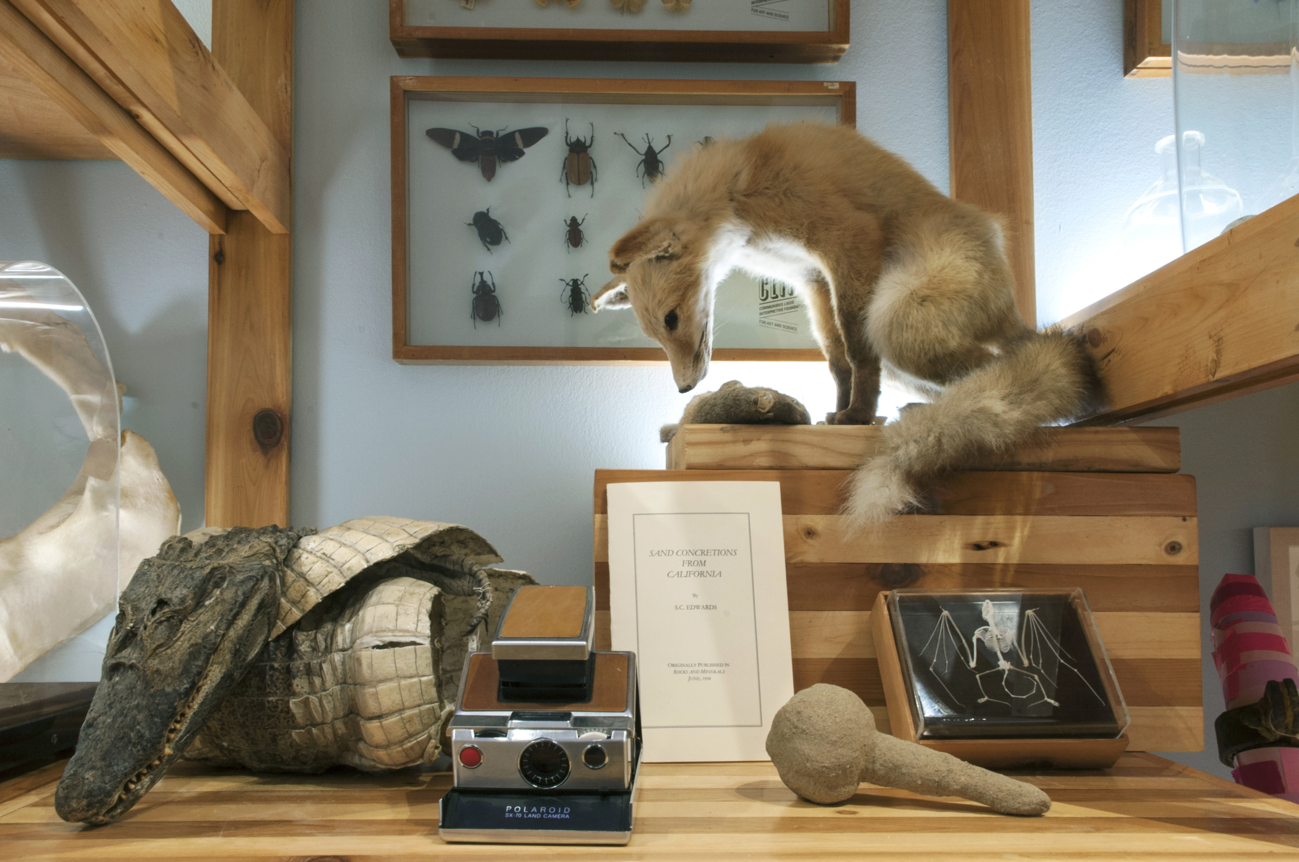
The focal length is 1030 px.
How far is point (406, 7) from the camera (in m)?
0.969
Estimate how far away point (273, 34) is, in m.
0.969
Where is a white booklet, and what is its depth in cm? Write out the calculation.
Pixel: (702, 612)
Endpoints: (689, 482), (717, 759)
Size in the image = √((717 - 689)² + (759 - 482)²) = 278 px
True size ≈ 20.5 cm
Distance from the camera = focal length · true size / size in the image = 1030 · 20.5 / 278 = 76.0 cm
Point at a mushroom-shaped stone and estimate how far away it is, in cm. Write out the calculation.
Pixel: (865, 753)
Endpoints: (772, 727), (1050, 805)
Size in the image = √((1050 - 772)² + (805 - 727)²) = 289 px
True size ≈ 17.0 cm
Distance from the camera = focal length · true size / size in the image = 1030 · 17.0 / 289 = 60.6 cm
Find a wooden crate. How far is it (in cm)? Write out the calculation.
Pixel: (983, 545)
Endpoints: (599, 493), (1196, 587)
Size in the image = √((1196 - 599)² + (587 - 493)²) = 604 px
True size ≈ 45.9 cm
Distance from the camera = focal length · true size / size in the image = 1030 · 45.9 / 604 = 78.3 cm
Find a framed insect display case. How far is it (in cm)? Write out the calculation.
Pixel: (562, 213)
Endpoints: (395, 240), (851, 123)
Size in the image = √((851 - 395)² + (240 - 123)²) = 471 px
True size ≈ 45.3 cm
Distance from the camera = focal length · true size / size in the image = 1030 · 45.3 / 471 = 99.1 cm
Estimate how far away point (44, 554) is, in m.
0.727
